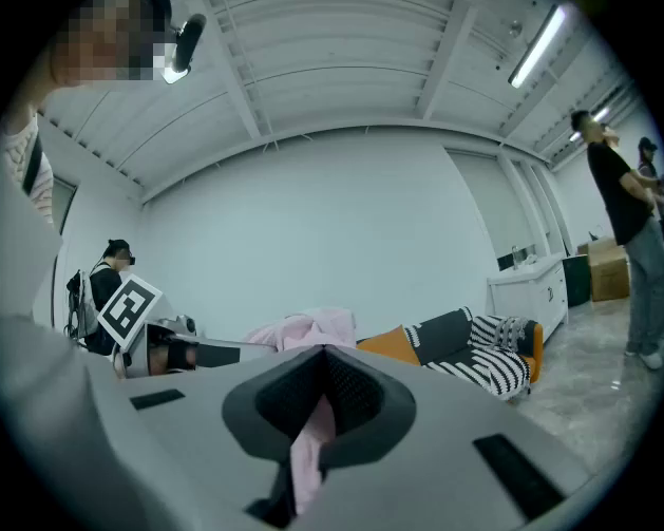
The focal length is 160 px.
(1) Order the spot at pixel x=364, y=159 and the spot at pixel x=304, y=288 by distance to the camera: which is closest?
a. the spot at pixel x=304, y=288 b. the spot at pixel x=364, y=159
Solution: a.
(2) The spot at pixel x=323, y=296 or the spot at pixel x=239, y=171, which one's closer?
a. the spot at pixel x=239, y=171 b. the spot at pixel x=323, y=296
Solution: b.
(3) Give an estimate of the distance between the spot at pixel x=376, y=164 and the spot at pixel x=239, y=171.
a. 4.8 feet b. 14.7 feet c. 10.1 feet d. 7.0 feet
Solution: a.
